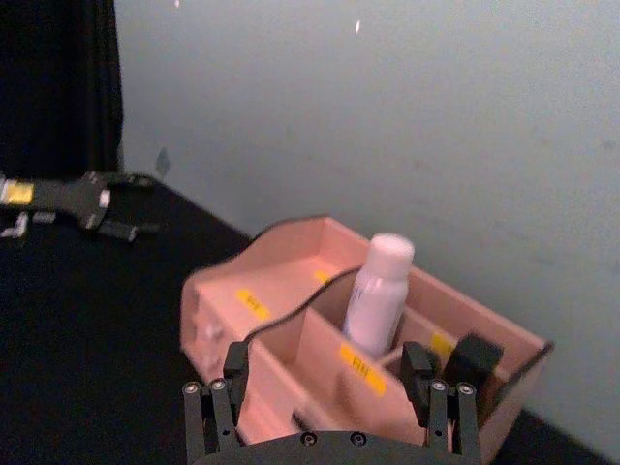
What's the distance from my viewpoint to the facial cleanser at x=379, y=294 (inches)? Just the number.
11.7
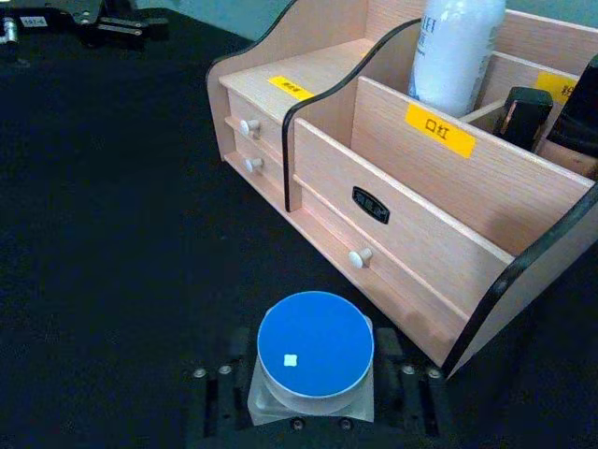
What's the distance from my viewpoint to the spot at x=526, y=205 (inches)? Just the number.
7.7
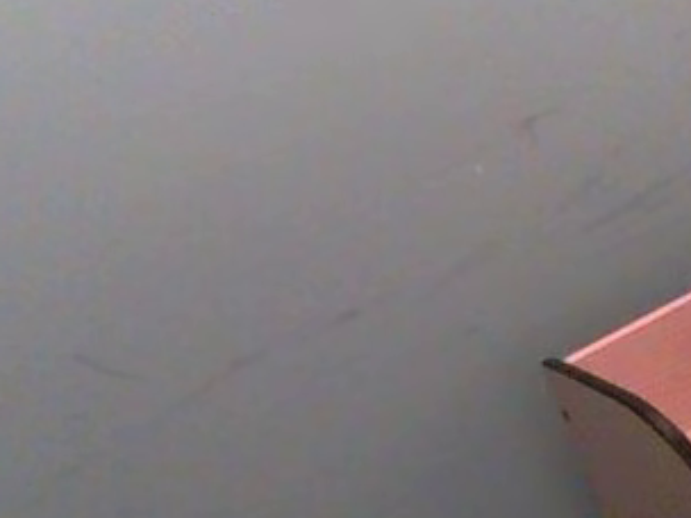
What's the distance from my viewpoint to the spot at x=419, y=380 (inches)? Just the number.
17.5
